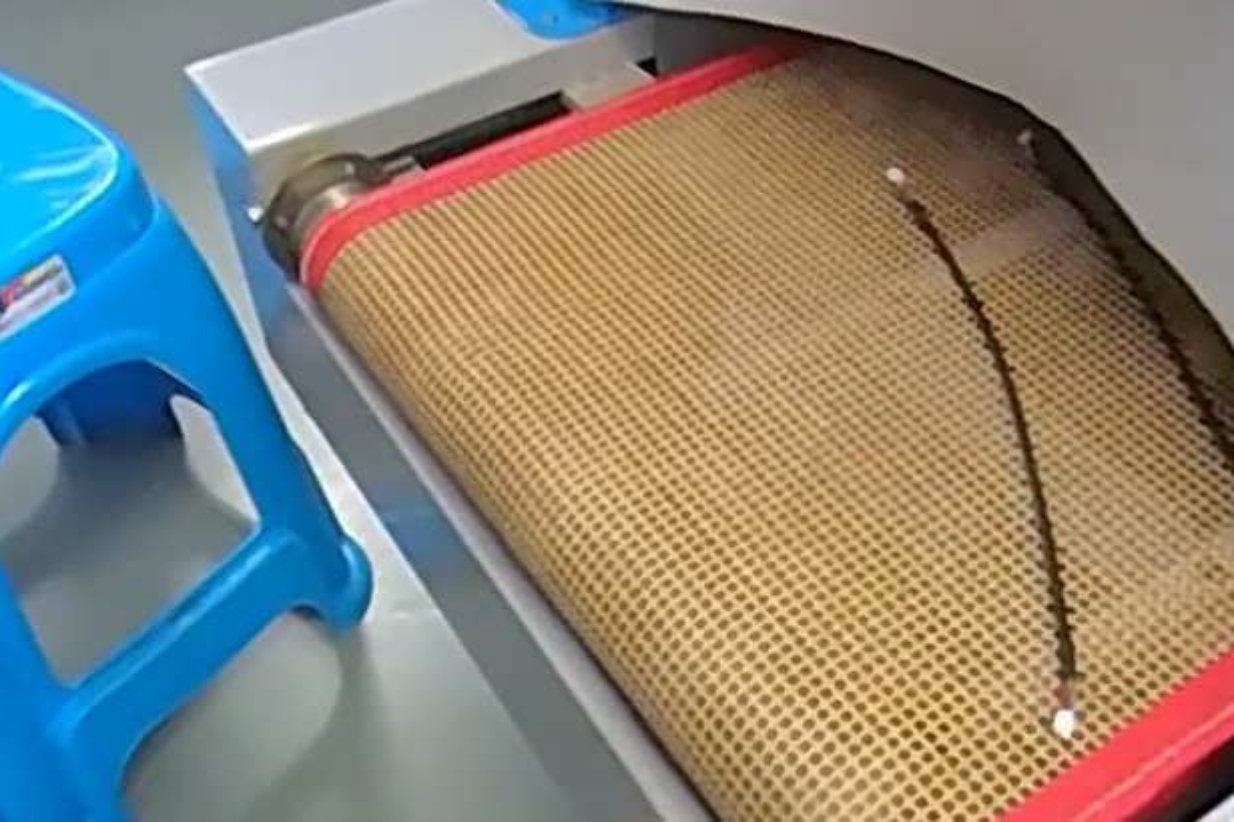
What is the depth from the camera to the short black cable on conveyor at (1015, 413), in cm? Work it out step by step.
Opposite edges: (905, 171), (1076, 729)
Actual size across the line of sight: about 21.7 cm
Size in the image = sqrt((1076 - 905)^2 + (729 - 171)^2) = 584 px
Focal length: about 1390 px
Depth = focal length * actual size / size in the image = 1390 * 21.7 / 584 = 51.6 cm
